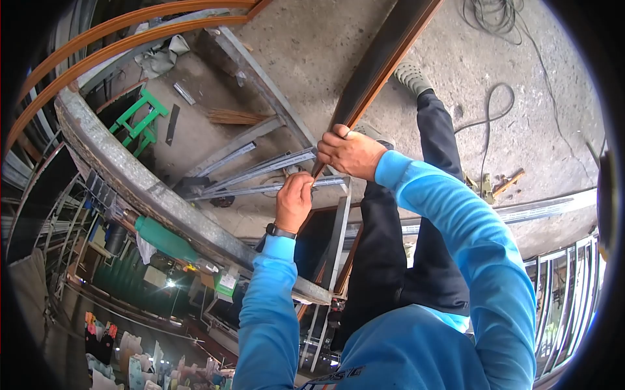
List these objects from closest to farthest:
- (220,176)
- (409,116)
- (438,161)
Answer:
(438,161)
(409,116)
(220,176)

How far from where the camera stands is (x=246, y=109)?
0.980 metres

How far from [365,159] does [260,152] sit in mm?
1068

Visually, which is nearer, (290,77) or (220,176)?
(290,77)

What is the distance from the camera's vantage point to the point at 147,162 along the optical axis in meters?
1.401

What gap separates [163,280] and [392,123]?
26.348 ft

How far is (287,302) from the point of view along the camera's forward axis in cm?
40.6

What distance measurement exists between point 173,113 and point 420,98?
4.783ft

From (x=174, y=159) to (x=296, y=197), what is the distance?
1.746 meters

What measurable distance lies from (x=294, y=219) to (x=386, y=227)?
0.987 ft

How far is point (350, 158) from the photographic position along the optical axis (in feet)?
1.136

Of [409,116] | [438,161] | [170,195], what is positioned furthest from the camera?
[409,116]

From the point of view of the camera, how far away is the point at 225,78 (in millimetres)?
840

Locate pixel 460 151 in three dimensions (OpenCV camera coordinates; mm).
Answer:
(791, -256, 800)

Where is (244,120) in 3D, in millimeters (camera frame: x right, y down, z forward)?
(-357, -454, 1028)

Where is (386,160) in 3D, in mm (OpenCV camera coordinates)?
(136, -70, 324)

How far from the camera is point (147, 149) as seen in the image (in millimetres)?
1311

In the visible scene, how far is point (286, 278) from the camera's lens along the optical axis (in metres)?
0.421

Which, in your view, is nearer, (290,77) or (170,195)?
(170,195)

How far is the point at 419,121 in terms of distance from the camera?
59.1 cm

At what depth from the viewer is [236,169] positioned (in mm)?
1492

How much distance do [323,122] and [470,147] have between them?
79.6 centimetres

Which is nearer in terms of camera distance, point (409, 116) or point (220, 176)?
point (409, 116)
